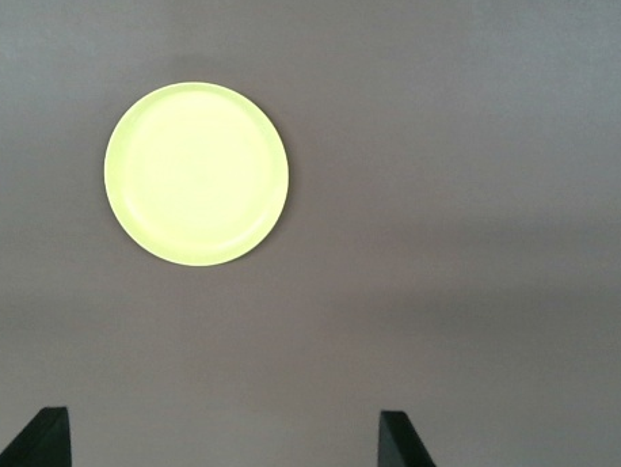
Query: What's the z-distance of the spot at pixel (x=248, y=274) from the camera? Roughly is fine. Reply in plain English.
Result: The camera sees the spot at pixel (x=248, y=274) at a depth of 0.56 meters.
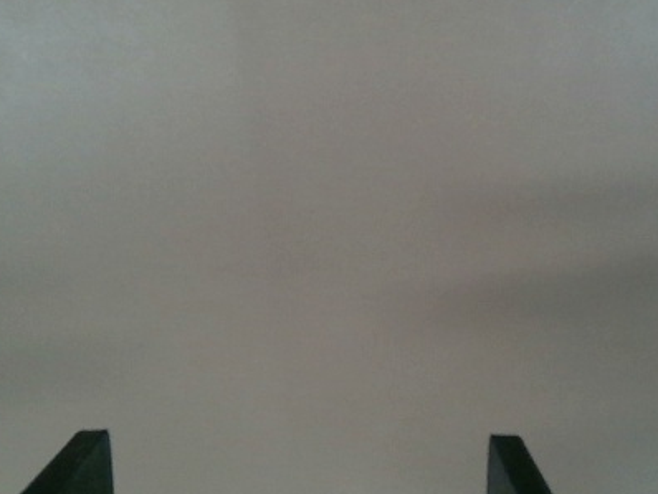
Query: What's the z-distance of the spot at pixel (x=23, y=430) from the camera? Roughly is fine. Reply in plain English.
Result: The camera sees the spot at pixel (x=23, y=430) at a depth of 0.56 meters.
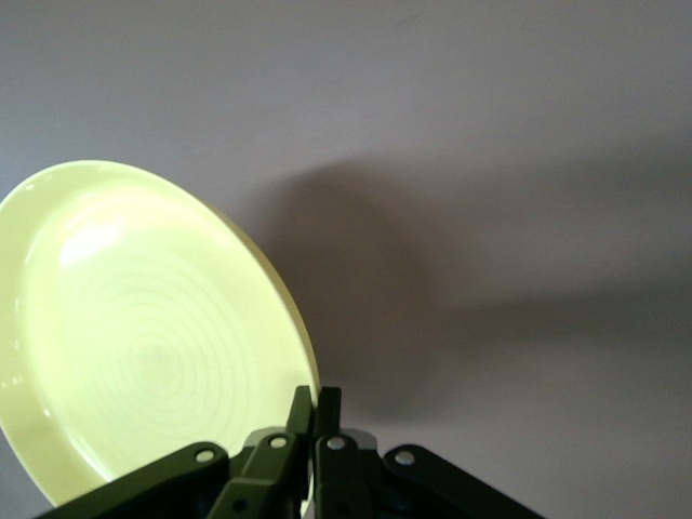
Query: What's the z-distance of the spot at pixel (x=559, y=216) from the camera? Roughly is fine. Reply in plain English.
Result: The camera sees the spot at pixel (x=559, y=216) at a depth of 0.23 meters.
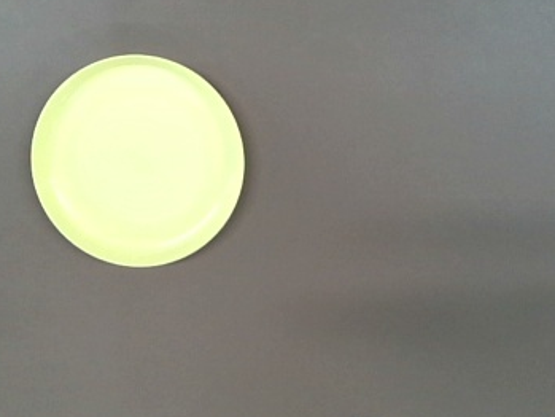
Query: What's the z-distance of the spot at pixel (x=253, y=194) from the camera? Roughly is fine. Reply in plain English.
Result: The camera sees the spot at pixel (x=253, y=194) at a depth of 0.55 meters.
